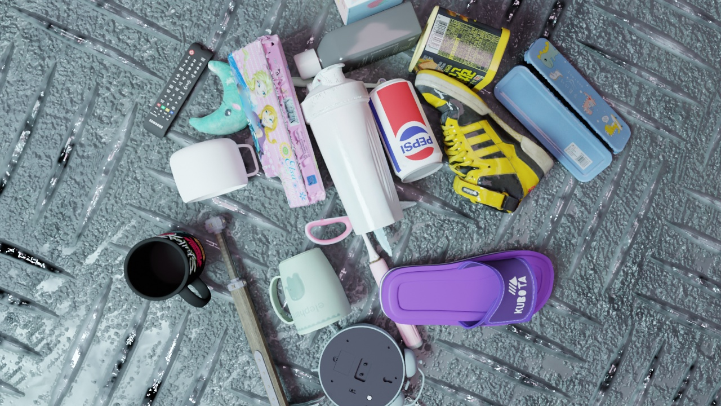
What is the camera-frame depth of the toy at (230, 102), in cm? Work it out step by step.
Edges: (218, 60), (218, 135)
True span across the line of sight ≈ 10.7 cm
Span in the image = 135 - 60 = 75 px
Focal length ≈ 520 px
Depth = focal length · true span / span in the image = 520 · 10.7 / 75 = 74.2 cm
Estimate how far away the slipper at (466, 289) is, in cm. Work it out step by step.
Edges: (380, 302), (554, 277)
True span across the line of sight ≈ 24.9 cm
Span in the image = √((554 - 380)² + (302 - 277)²) = 176 px
Depth = focal length · true span / span in the image = 520 · 24.9 / 176 = 73.6 cm
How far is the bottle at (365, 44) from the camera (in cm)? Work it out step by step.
Edges: (297, 69), (418, 20)
True span across the line of sight ≈ 18.2 cm
Span in the image = √((418 - 297)² + (69 - 20)²) = 131 px
Depth = focal length · true span / span in the image = 520 · 18.2 / 131 = 72.2 cm
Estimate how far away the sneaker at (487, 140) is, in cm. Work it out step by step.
Edges: (414, 81), (538, 184)
True span across the line of sight ≈ 22.9 cm
Span in the image = √((538 - 414)² + (184 - 81)²) = 161 px
Depth = focal length · true span / span in the image = 520 · 22.9 / 161 = 74.0 cm
